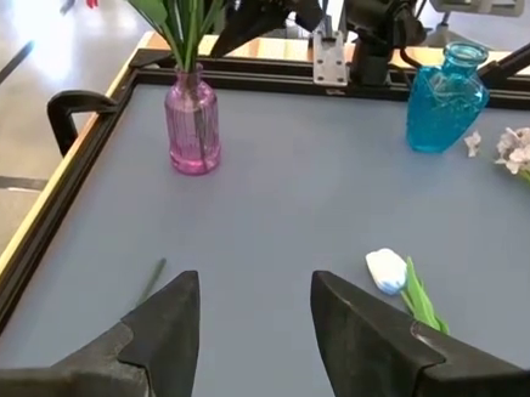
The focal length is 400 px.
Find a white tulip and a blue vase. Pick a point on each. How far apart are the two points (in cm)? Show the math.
White tulip: pixel (387, 266), depth ≈ 36.8 cm
Blue vase: pixel (449, 96), depth ≈ 44.9 cm
Offset across the image ≈ 21.5 cm
Depth offset = 44.9 − 36.8 = 8.1 cm
Straight-line distance = √(offset across the image² + depth offset²) = √(21.5² + 8.1²) = 23.0 cm
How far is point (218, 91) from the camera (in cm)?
62.1
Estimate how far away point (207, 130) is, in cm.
46.0
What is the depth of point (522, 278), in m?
0.388
